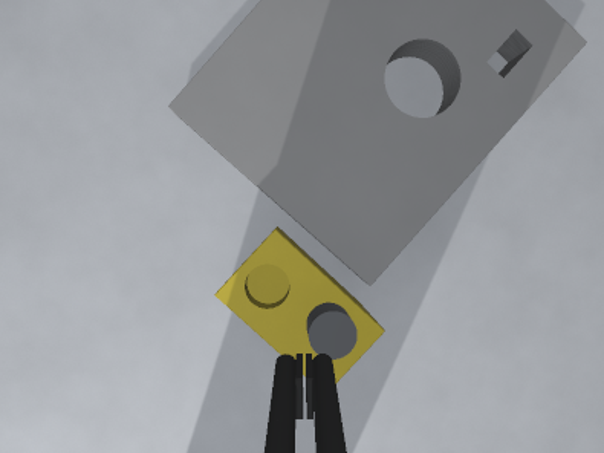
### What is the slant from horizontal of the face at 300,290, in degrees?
0 degrees

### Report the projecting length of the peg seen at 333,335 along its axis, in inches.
0.7in

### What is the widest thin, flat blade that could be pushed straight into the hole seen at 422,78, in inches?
1.8in

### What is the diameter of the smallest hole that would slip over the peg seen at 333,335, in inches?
0.8in

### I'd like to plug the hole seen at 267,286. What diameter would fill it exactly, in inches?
0.8in

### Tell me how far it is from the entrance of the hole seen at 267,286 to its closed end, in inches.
0.5in

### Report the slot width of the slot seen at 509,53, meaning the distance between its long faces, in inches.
0.5in

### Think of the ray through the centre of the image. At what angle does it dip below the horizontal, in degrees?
87 degrees

